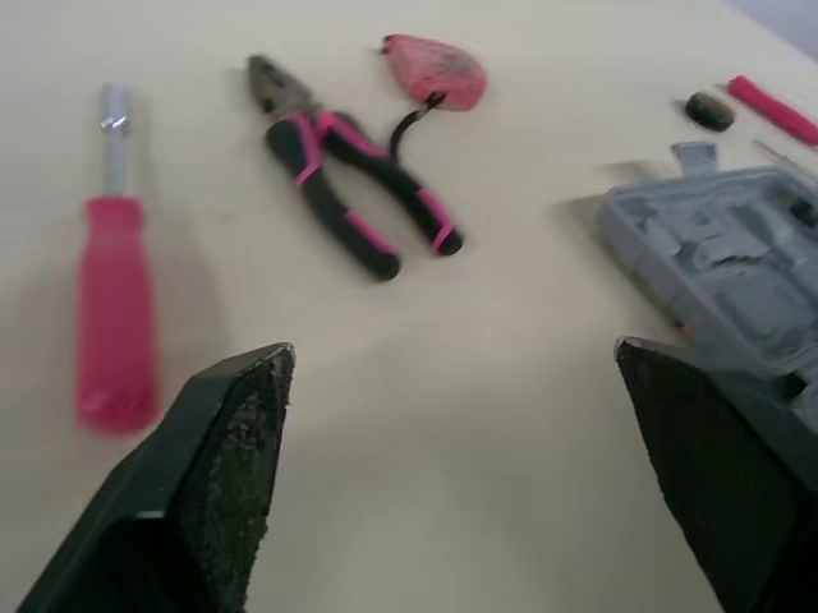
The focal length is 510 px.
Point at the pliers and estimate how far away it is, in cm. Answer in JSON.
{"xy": [304, 127], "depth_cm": 23.2}
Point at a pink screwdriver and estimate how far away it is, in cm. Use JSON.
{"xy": [118, 386], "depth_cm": 13.4}
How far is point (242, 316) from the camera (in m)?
0.173
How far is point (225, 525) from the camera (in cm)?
6.5
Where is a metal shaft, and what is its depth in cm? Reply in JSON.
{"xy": [115, 92], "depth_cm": 22.6}
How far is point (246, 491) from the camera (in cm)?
7.2
